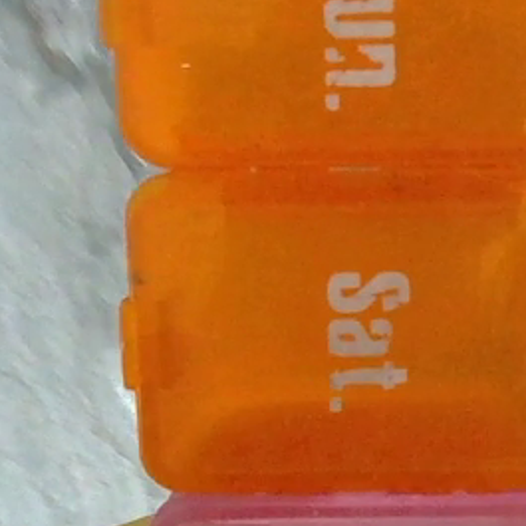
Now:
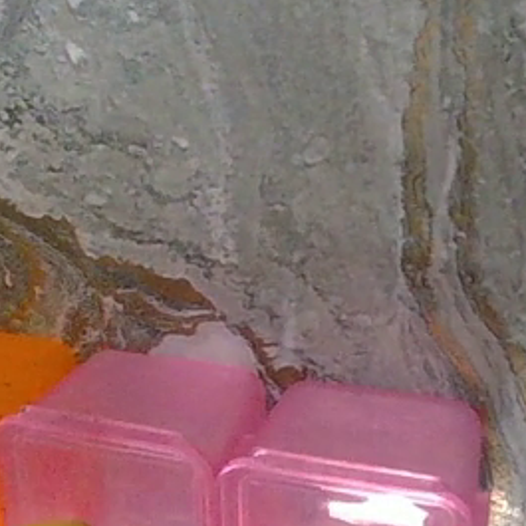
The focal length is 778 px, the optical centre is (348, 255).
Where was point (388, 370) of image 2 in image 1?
out of view
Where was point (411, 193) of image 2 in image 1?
out of view
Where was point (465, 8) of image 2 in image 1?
out of view
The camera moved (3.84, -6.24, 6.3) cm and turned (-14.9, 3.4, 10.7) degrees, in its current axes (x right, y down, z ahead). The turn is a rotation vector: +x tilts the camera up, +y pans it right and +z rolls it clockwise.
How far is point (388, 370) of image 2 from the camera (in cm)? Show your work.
Match in image 1: out of view, so can't triangulate
Depth ≈ 10.1 cm
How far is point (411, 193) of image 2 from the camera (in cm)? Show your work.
Match in image 1: out of view, so can't triangulate
Depth ≈ 9.3 cm
